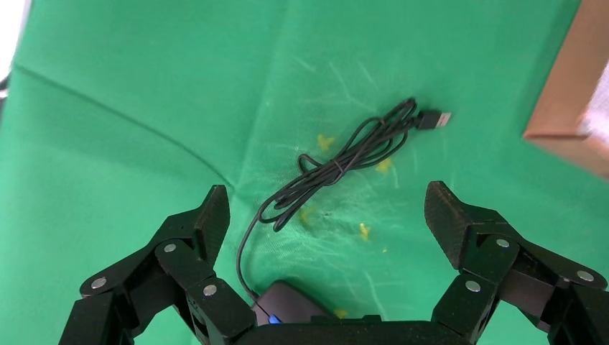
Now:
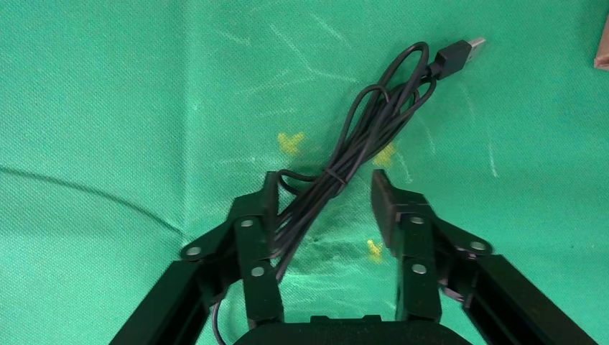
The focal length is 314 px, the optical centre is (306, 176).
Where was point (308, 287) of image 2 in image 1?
[313, 249]
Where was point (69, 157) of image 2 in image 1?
[171, 117]
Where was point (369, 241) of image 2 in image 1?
[361, 224]
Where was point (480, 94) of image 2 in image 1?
[452, 138]
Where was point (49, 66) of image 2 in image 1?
[178, 52]
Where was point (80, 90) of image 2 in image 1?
[193, 73]
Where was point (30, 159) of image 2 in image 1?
[143, 112]
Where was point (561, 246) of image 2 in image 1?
hidden
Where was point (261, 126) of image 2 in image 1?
[308, 126]
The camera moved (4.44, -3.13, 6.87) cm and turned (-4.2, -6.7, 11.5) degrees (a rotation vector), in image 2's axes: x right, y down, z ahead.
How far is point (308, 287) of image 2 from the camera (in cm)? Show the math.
In image 1: (313, 249)
Lens distortion: small
Without the rotation = (313, 249) rotated by (4.2, 6.7, -11.5) degrees = (362, 219)
Parallax in y = 219 − 287 = -68 px
Pixels from centre = 219 − 176 = 43 px
Depth = (focal length × move down − pixels from centre × move ahead) / parallax = (314 × (-3.13) − 43 × 6.87) / (-68) = (-982.82 − 295.41) / (-68) = -1278.23 / (-68) = 18.8 cm
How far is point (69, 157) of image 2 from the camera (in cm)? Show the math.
In image 1: (171, 117)
Lens distortion: small
Without the rotation = (171, 117) rotated by (4.2, 6.7, -11.5) degrees = (200, 120)
Parallax in x = 200 − 69 = 131 px
Pixels from centre = 200 − 306 = -106 px
Depth = (focal length × move right − pixels from centre × move ahead) / parallax = (314 × 4.44 − (-106) × 6.87) / 131 = (1394.16 − (-728.22)) / 131 = 2122.38 / 131 = 16.2 cm
